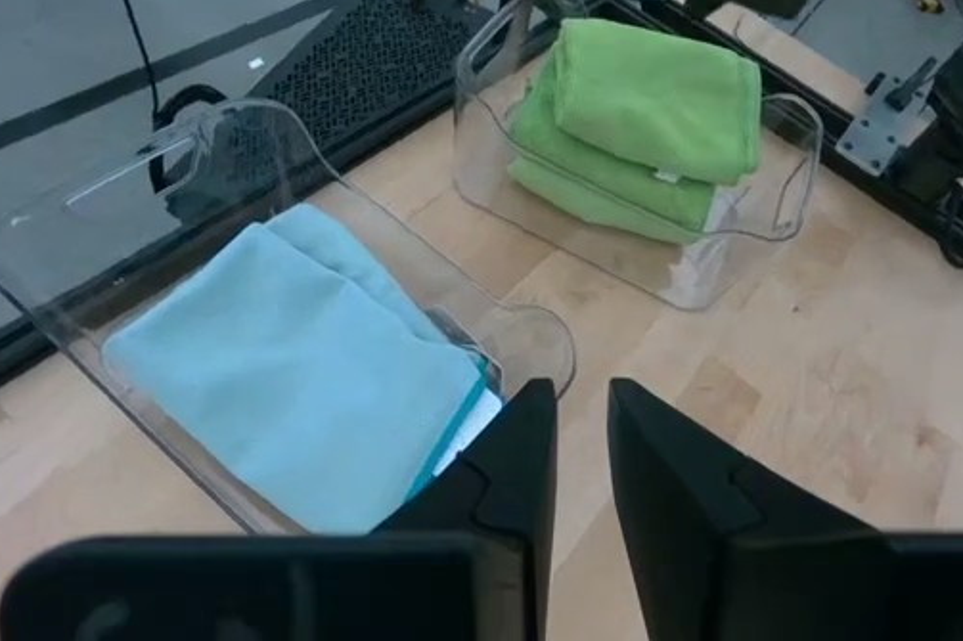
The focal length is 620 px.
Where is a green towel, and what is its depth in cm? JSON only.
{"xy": [657, 92], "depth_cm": 46.9}
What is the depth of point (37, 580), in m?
0.04
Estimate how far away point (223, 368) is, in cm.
32.4
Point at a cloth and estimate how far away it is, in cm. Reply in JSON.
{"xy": [278, 362], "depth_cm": 33.7}
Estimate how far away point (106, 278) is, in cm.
36.1
